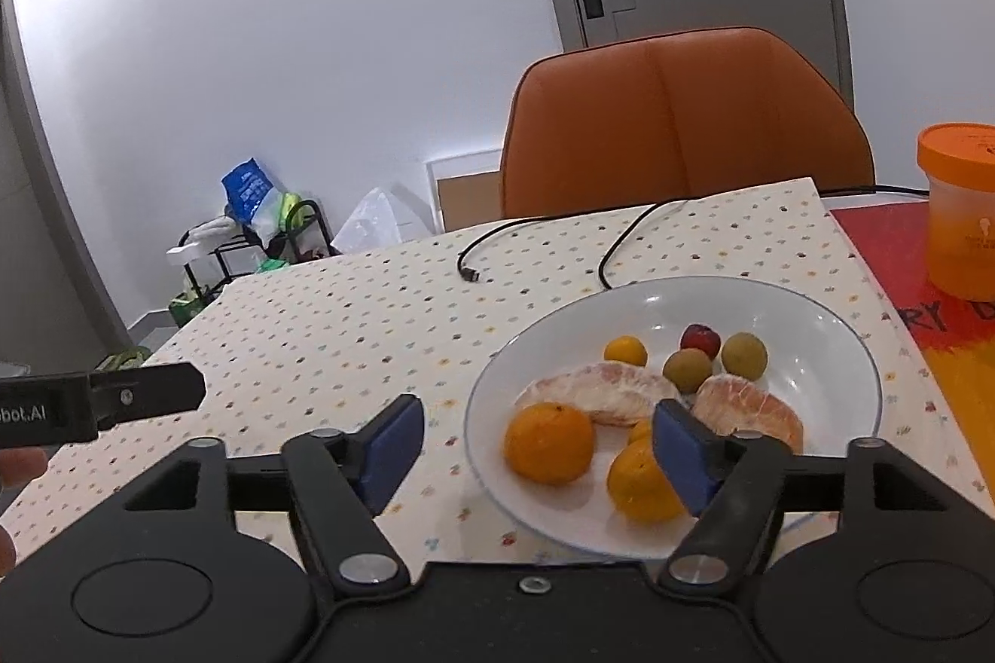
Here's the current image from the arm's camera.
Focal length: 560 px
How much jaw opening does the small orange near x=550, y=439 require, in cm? 4.2 centimetres.
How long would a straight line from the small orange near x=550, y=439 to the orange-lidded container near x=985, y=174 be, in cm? 30.2 centimetres.
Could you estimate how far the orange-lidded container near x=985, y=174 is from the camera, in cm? 25.9 centimetres.
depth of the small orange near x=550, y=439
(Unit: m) 0.250 metres.
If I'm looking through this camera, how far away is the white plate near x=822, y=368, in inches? 10.4 inches.
